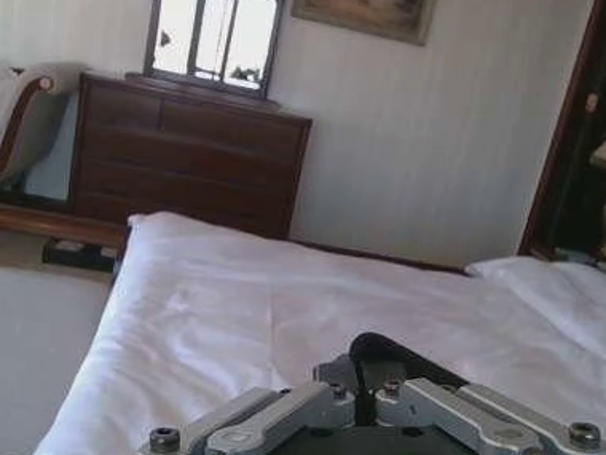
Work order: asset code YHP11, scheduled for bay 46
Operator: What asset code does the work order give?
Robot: YHP11
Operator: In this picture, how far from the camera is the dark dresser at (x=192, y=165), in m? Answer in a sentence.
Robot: I'd estimate 3.22 m.
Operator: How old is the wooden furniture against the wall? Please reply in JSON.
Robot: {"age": null, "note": "can't be told from the photo"}
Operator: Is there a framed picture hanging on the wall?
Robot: Yes, part of one.
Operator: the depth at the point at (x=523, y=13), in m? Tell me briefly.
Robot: Approximately 3.66 m.
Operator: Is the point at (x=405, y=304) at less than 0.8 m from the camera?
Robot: nope
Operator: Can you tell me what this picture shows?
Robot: A gripper is held over a bed with white covers in a bedroom that has a dark wooden chest of drawers against a pale wall.
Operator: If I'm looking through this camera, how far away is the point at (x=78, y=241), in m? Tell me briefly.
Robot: Roughly 1.77 m from the viewpoint.
